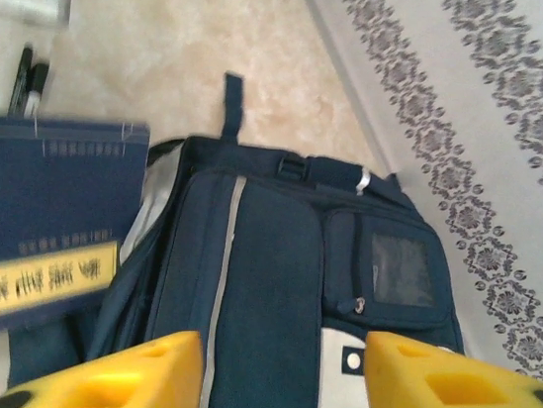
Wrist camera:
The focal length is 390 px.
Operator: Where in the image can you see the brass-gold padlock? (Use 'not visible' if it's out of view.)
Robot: not visible
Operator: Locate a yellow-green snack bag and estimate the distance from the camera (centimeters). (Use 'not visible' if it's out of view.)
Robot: not visible
Operator: How far from the camera would you say the spot at pixel column 113, row 15 is? Tell me briefly.
Robot: 46.0 cm, roughly.
Operator: Locate the student bag with one point. (Use 'not visible' if it's out of view.)
Robot: column 272, row 260
Operator: How far does the spot at pixel column 216, row 89 lie from the point of view of this shot? Answer in a sentence.
Robot: It's about 49.0 cm away.
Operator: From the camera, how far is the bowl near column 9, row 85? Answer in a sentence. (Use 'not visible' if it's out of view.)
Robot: not visible
